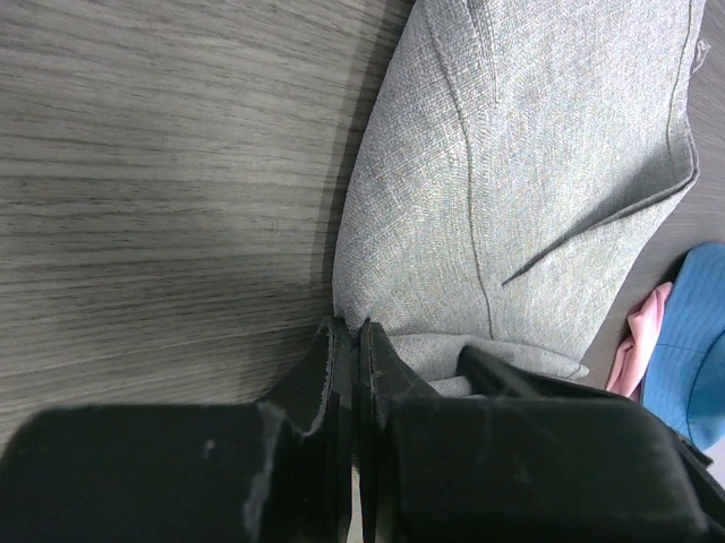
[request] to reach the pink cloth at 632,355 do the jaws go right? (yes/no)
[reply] yes
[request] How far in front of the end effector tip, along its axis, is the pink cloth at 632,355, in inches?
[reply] 3.8 in
